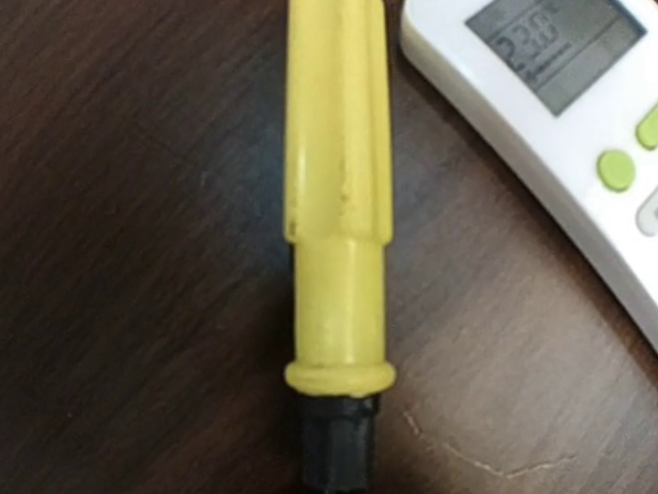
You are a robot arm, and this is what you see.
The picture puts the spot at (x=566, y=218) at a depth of 97 millimetres.
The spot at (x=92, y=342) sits 102 millimetres from the camera.
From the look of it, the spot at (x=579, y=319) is 102 millimetres from the camera.
